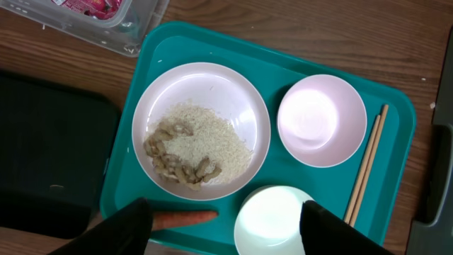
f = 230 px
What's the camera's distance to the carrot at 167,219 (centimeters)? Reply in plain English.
Seen from the camera, the carrot at 167,219 lies at a depth of 30.6 cm.
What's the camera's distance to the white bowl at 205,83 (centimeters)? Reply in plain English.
Seen from the camera, the white bowl at 205,83 lies at a depth of 32.2 cm.
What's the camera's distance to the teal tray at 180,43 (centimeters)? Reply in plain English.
Seen from the camera, the teal tray at 180,43 lies at a depth of 32.3 cm.
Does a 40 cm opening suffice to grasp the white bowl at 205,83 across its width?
Yep.
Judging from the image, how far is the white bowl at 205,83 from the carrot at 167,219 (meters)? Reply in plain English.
The distance from the white bowl at 205,83 to the carrot at 167,219 is 0.191 m.
